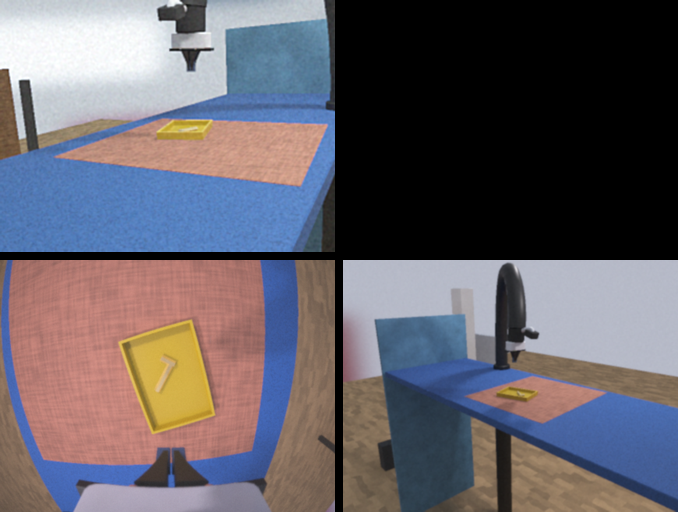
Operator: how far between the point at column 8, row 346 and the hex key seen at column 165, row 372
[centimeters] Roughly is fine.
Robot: About 27 centimetres
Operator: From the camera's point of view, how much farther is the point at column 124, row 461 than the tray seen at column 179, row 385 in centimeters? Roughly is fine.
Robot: About 4 centimetres
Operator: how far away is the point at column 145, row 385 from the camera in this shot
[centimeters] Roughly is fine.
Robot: About 23 centimetres
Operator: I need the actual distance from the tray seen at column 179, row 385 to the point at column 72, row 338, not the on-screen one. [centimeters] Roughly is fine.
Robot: About 16 centimetres
